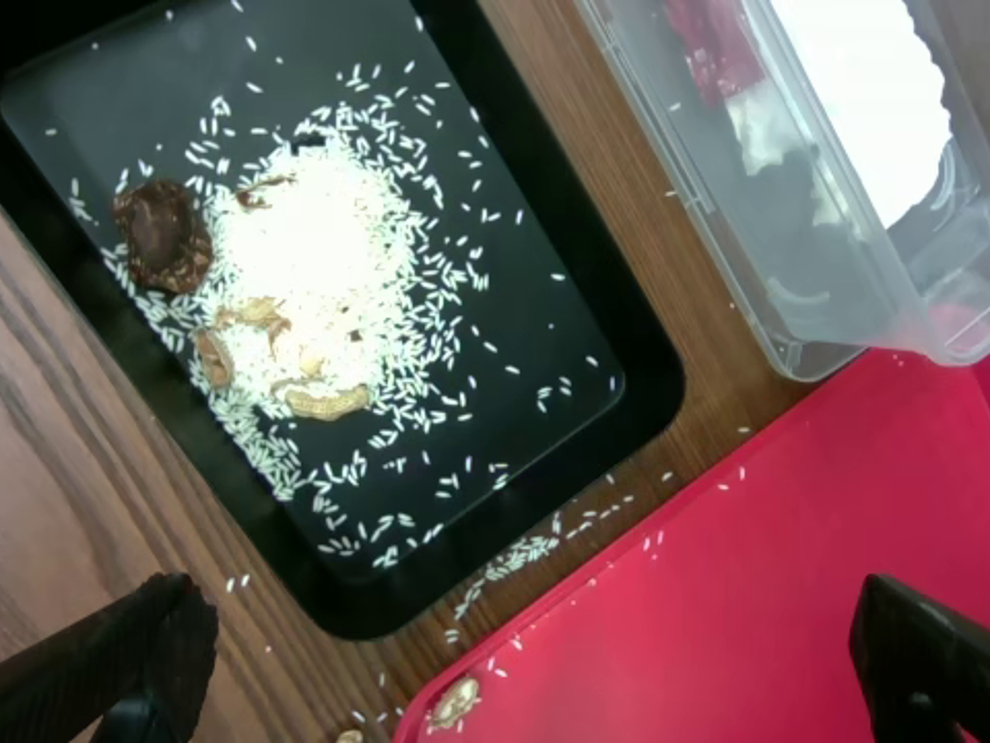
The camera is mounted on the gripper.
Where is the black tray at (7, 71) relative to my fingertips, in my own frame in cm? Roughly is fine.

Left by 20 cm, up by 6 cm, forward by 20 cm

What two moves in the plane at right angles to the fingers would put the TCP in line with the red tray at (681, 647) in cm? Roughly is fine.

Right by 8 cm, down by 21 cm

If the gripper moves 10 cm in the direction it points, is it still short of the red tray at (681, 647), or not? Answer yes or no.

Yes

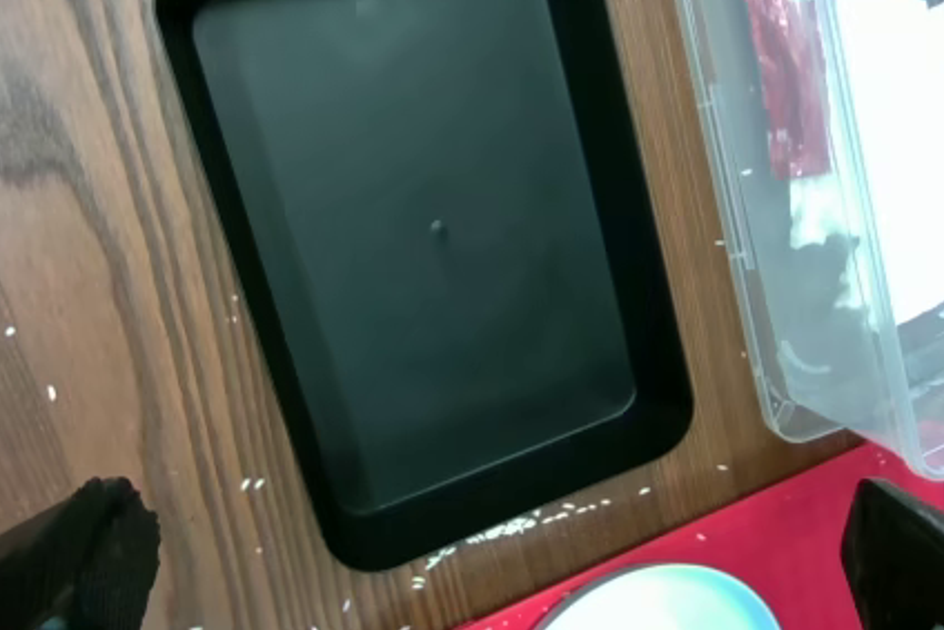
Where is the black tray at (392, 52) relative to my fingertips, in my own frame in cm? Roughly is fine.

Left by 5 cm, up by 1 cm, forward by 28 cm

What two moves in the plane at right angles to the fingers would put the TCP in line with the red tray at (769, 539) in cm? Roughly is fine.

Right by 16 cm, down by 26 cm

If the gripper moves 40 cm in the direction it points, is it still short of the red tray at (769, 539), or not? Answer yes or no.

No

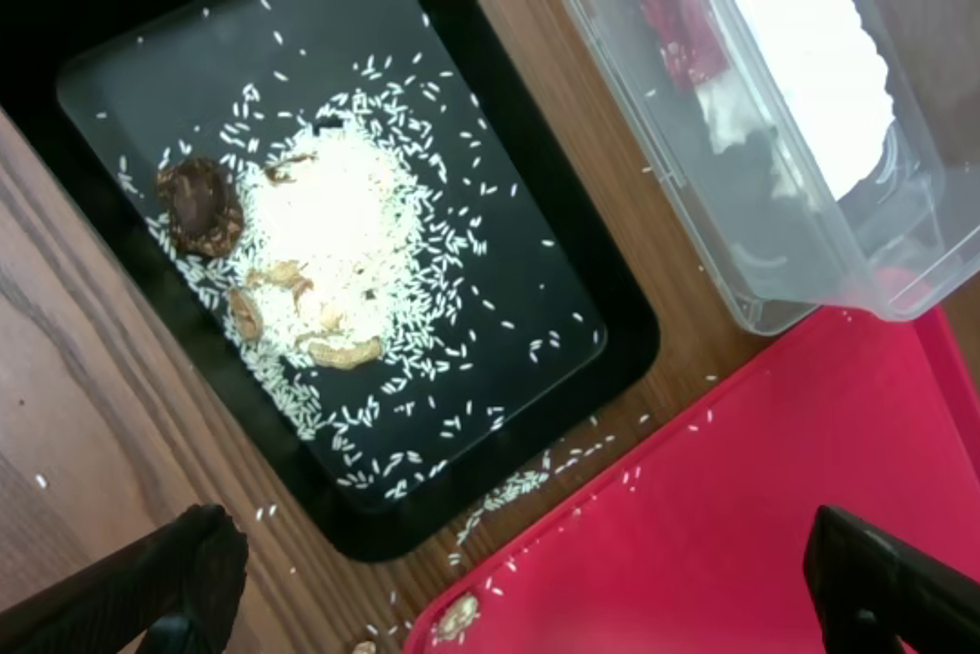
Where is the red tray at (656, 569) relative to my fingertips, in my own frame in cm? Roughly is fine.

Right by 8 cm, down by 21 cm, forward by 18 cm

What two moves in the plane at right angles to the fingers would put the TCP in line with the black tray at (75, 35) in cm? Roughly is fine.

Left by 19 cm, up by 7 cm

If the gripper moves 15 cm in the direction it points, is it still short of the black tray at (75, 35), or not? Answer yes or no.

Yes

